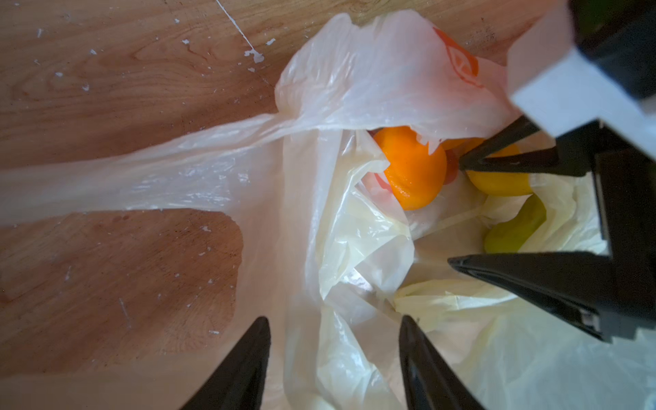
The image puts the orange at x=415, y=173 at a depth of 7.2 inches.
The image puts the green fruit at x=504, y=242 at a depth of 9.3 inches.
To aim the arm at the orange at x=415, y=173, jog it 2.7 inches to the right and 0.9 inches up.
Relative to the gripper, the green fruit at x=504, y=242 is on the right.
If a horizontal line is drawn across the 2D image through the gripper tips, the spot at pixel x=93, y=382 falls below it.
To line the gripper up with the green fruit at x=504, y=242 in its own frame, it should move 7.0 inches to the right and 2.3 inches down.
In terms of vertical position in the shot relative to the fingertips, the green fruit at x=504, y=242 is further up.
